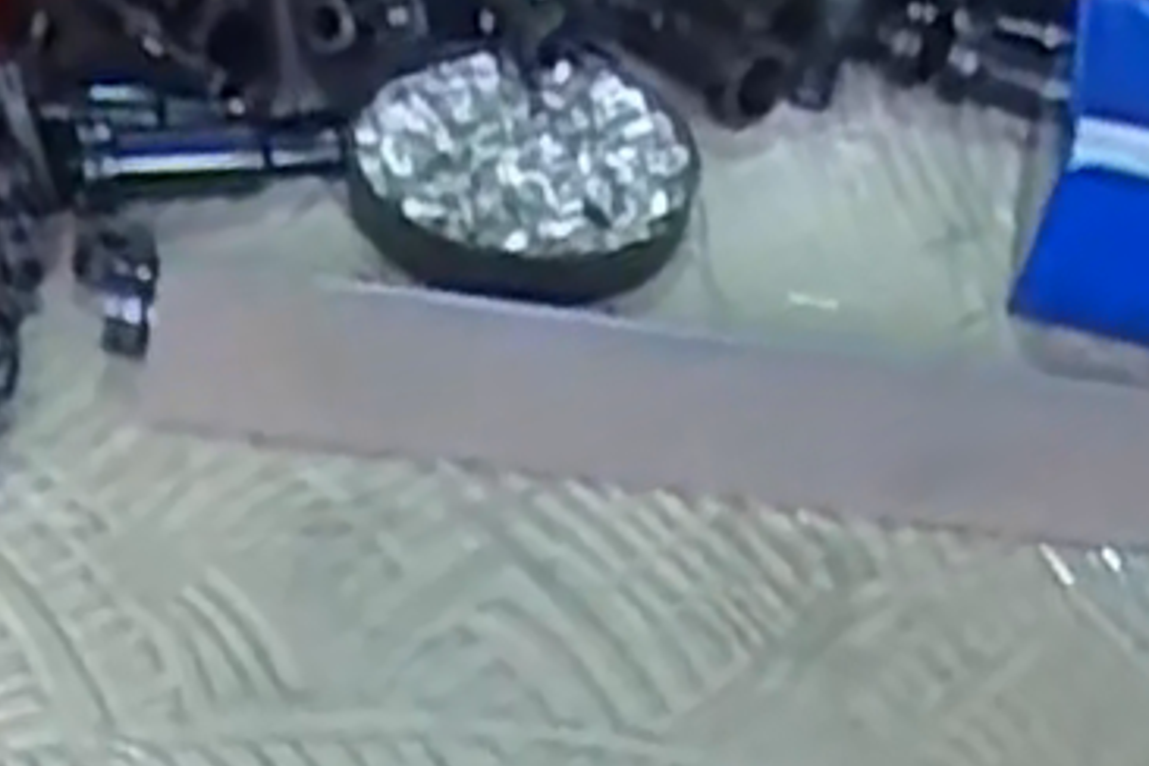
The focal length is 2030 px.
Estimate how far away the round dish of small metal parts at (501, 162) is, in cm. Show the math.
Opposite edges: (345, 178), (699, 178)
True span ≈ 8.7 cm
Span in the image = 699 - 345 = 354 px
Distance = focal length * true span / span in the image = 2030 * 8.7 / 354 = 49.9 cm
